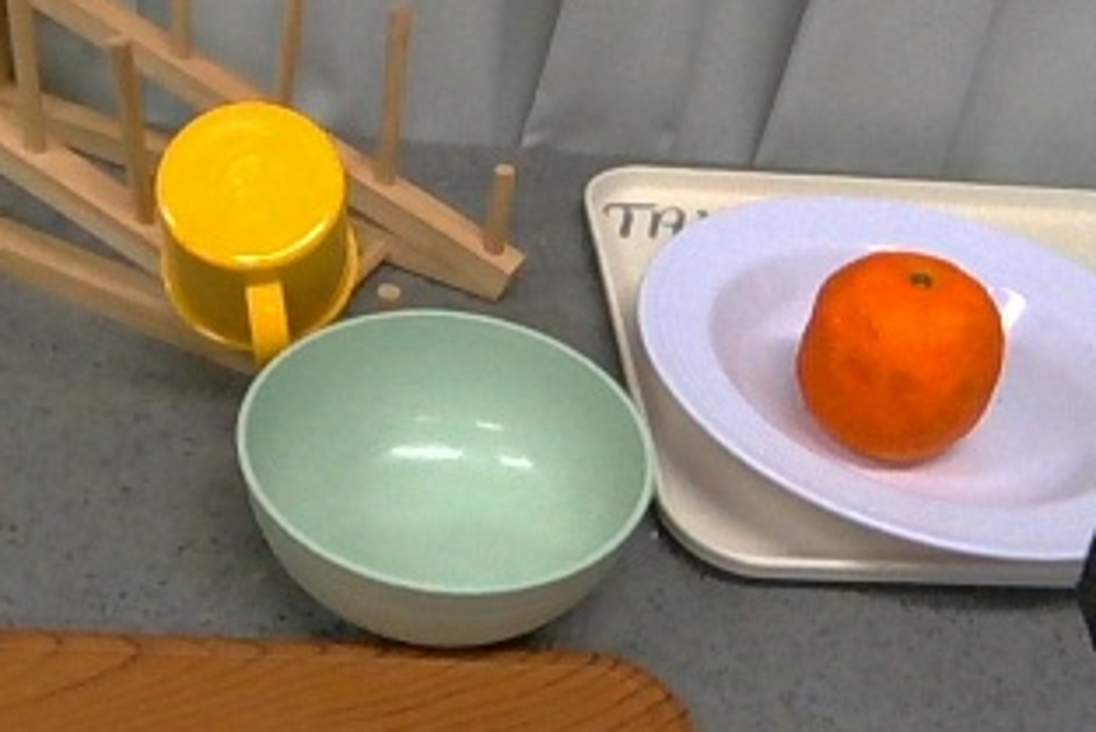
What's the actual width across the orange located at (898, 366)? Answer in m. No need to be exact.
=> 0.07 m
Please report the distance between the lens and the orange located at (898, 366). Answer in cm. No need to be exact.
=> 51 cm
